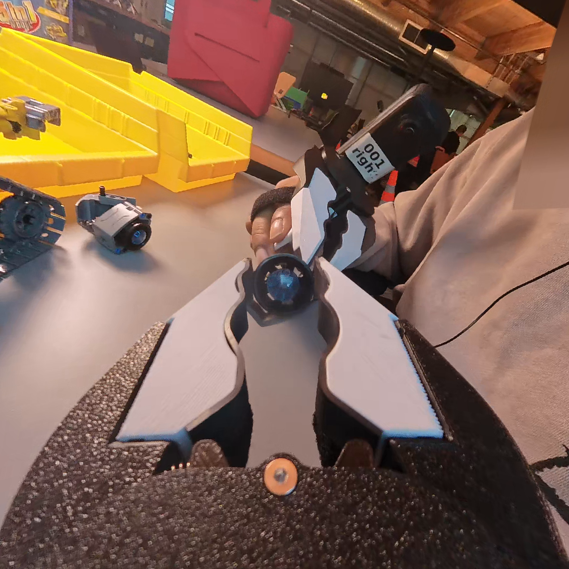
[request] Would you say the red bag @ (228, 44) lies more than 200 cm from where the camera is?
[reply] No
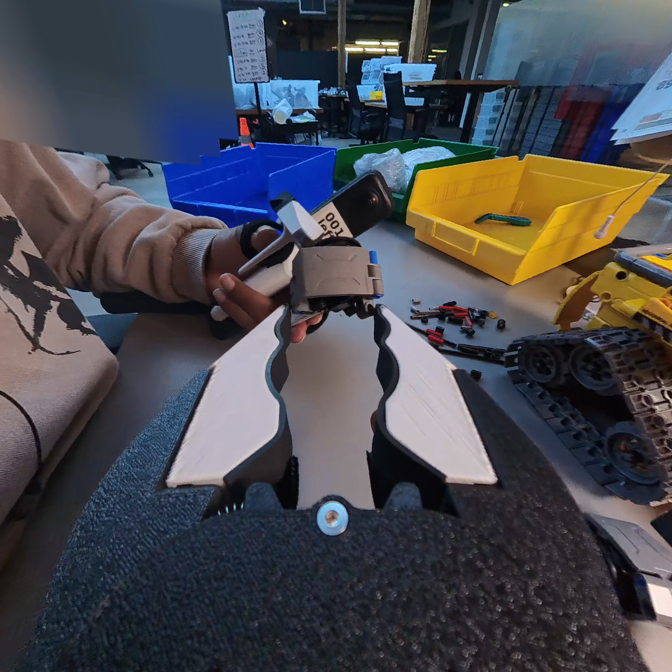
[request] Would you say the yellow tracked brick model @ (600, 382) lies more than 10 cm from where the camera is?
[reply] Yes
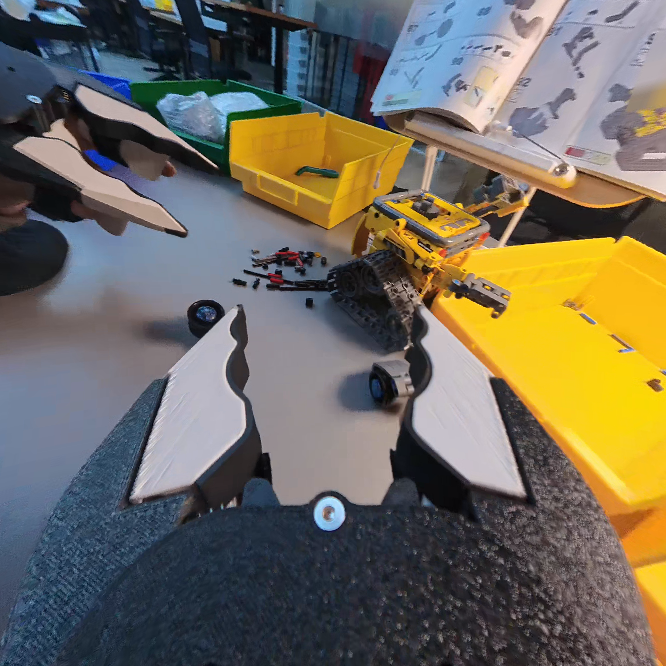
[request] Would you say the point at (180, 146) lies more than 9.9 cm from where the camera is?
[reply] Yes
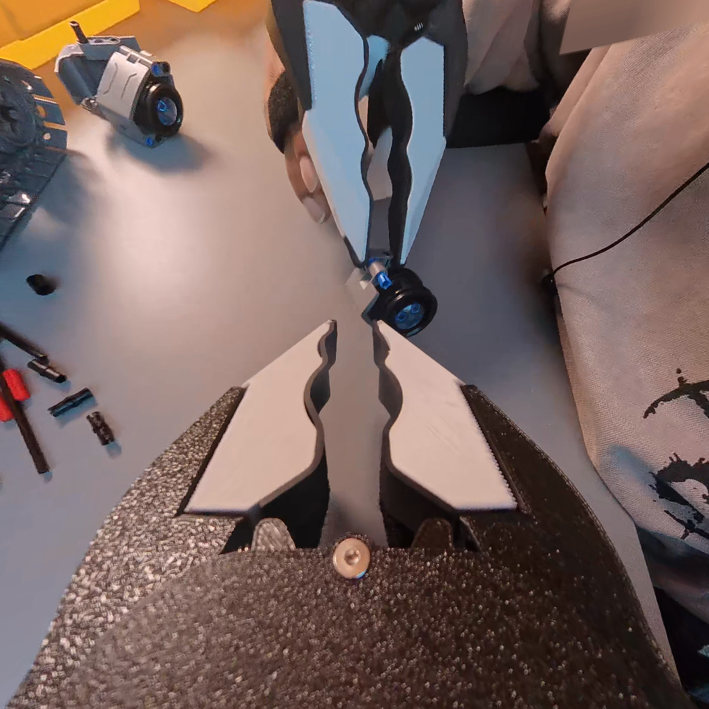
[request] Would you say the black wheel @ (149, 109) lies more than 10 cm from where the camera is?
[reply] Yes
